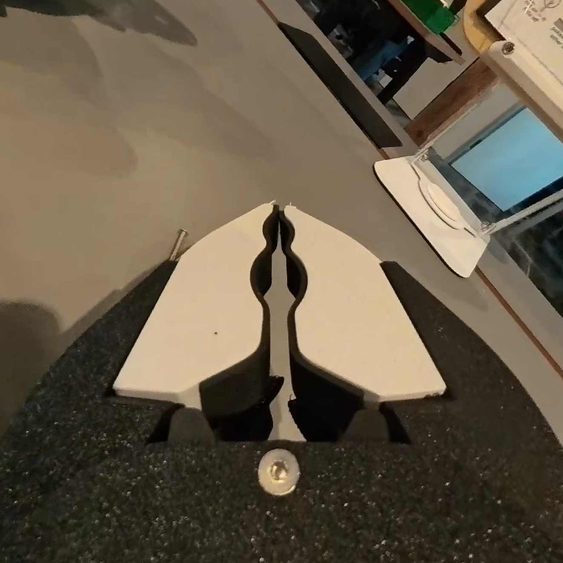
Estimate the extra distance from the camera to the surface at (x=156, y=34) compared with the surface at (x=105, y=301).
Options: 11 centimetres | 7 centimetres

11 centimetres

